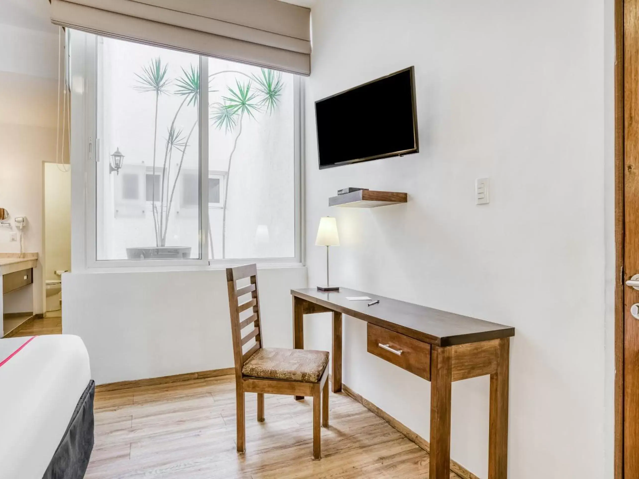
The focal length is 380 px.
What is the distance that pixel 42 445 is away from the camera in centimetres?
105

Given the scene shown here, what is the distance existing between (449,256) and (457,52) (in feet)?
3.11

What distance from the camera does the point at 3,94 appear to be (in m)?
4.08

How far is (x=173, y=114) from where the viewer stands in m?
2.94

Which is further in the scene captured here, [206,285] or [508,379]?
[206,285]

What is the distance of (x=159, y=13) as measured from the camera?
2.67m

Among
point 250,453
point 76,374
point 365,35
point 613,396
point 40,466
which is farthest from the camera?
point 365,35

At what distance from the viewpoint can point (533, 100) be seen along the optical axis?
4.81 feet

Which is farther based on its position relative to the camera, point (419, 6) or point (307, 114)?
point (307, 114)

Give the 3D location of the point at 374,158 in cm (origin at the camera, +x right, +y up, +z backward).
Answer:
(31, 45, -217)

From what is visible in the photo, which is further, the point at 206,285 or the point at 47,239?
the point at 47,239

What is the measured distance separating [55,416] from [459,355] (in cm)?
136

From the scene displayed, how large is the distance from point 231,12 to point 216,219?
5.18ft

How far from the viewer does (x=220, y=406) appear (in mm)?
2462

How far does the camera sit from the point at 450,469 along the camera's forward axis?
1847 millimetres

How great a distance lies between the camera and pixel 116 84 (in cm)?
278

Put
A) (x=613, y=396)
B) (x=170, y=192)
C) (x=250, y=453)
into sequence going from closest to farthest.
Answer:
(x=613, y=396)
(x=250, y=453)
(x=170, y=192)

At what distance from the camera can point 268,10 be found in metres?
3.03

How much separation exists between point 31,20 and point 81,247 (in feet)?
6.40

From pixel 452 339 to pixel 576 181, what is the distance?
0.68m

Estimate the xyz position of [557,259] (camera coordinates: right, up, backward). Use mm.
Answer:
(843, -71, -1387)

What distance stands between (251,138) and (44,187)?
3.81 metres

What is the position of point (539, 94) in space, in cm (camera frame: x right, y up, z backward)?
(81, 54, -144)
